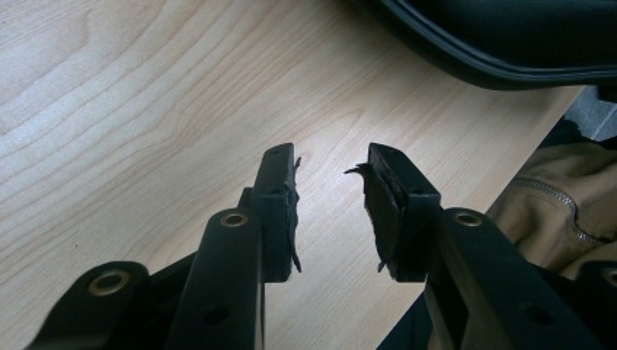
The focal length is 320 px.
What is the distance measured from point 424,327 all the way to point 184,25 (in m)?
0.307

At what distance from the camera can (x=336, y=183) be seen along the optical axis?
0.205 metres

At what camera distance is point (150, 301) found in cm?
6.3

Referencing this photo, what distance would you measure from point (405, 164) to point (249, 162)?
11.1 cm

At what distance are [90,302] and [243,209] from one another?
37 mm

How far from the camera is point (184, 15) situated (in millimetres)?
178

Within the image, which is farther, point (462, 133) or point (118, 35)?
point (462, 133)

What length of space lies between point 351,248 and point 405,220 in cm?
13.0

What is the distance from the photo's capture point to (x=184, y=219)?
17.3 cm

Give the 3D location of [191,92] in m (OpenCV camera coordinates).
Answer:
(-0.066, -0.047, 0.178)

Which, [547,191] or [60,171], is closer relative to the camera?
[60,171]

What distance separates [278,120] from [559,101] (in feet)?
0.863

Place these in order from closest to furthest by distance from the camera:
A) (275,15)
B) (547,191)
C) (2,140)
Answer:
(2,140) < (275,15) < (547,191)

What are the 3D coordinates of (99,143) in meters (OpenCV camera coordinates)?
(-0.107, -0.016, 0.161)

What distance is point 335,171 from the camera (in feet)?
0.673

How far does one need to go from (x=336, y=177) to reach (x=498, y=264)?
5.76 inches

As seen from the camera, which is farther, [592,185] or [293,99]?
[592,185]

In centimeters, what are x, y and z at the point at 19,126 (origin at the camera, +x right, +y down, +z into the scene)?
(-13.9, -2.4, 15.1)

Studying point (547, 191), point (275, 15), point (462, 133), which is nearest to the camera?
point (275, 15)

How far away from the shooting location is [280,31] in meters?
0.197

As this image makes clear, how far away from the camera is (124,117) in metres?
0.166

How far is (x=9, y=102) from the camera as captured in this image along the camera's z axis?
0.491 feet

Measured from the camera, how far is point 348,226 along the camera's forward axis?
0.675 feet
